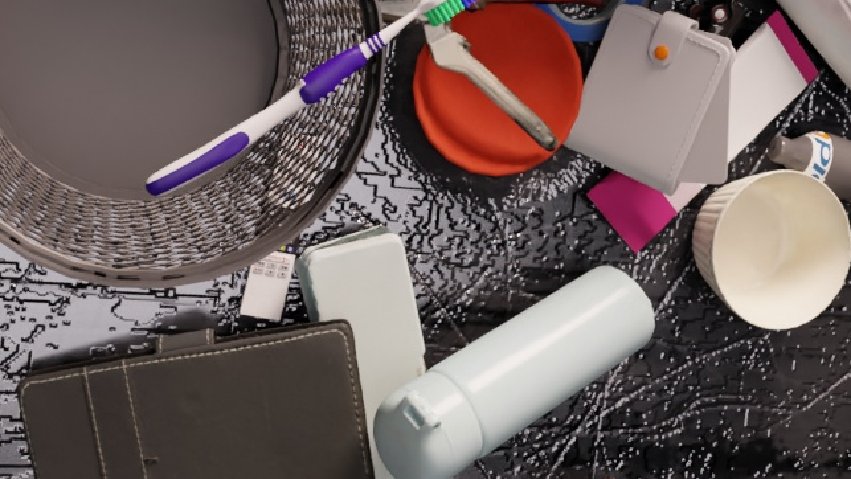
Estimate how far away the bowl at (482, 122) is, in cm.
84.1
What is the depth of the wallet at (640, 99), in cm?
84.2
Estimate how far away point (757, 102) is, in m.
0.887
